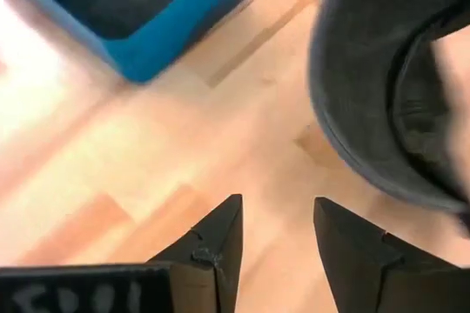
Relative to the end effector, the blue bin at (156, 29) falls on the left.
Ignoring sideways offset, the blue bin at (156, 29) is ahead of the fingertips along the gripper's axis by 142 millimeters.
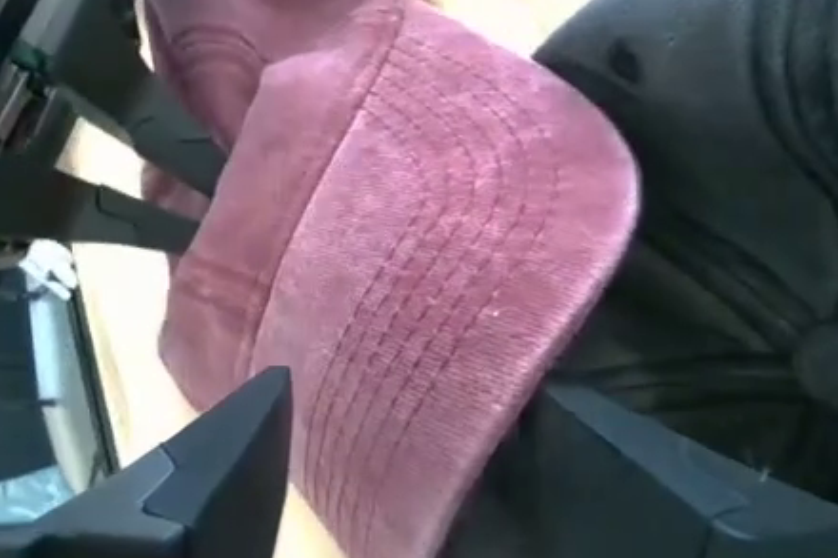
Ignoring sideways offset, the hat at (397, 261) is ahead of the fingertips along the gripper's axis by 17 millimeters.
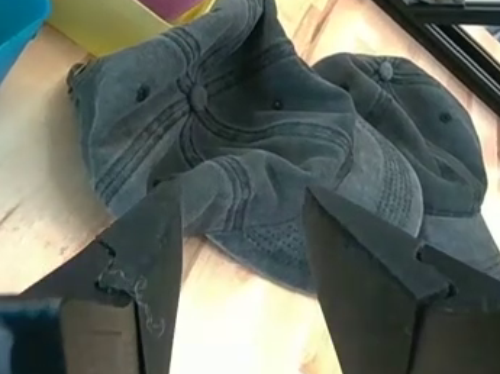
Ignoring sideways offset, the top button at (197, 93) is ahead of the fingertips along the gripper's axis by 181 millimeters.
